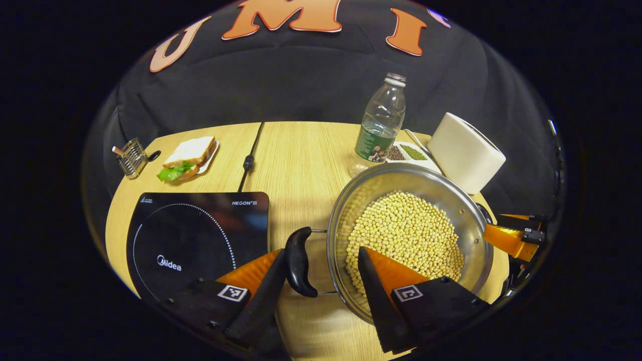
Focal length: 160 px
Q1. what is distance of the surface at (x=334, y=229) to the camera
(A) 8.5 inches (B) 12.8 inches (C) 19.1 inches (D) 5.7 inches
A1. D

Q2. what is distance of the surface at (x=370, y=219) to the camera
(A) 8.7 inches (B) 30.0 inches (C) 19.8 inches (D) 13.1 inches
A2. A

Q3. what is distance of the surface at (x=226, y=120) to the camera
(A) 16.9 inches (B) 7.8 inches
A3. A

